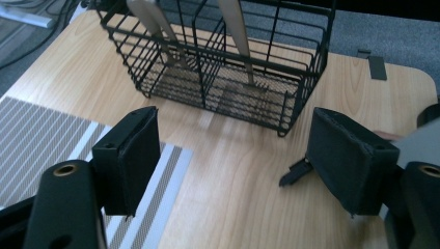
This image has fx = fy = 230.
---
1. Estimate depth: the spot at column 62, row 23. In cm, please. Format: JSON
{"estimate_cm": 142.8}
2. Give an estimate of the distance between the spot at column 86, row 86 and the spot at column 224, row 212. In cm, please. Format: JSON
{"estimate_cm": 27.3}
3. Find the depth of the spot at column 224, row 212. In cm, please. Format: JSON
{"estimate_cm": 24.6}
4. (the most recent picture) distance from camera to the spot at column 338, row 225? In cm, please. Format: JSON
{"estimate_cm": 23.6}
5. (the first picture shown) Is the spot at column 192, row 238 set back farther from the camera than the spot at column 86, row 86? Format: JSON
{"estimate": false}
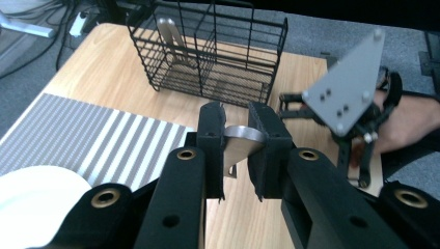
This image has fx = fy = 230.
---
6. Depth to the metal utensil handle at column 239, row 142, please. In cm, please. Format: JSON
{"estimate_cm": 9.0}
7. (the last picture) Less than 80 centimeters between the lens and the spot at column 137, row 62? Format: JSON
{"estimate": true}
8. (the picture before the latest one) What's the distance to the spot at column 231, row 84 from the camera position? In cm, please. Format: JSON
{"estimate_cm": 32.1}
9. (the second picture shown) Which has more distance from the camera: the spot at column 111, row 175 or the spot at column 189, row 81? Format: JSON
{"estimate": "spot at column 189, row 81"}
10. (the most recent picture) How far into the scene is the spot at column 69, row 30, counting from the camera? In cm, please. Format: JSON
{"estimate_cm": 152.2}
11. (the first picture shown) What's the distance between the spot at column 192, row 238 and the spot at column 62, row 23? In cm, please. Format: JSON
{"estimate_cm": 172.4}
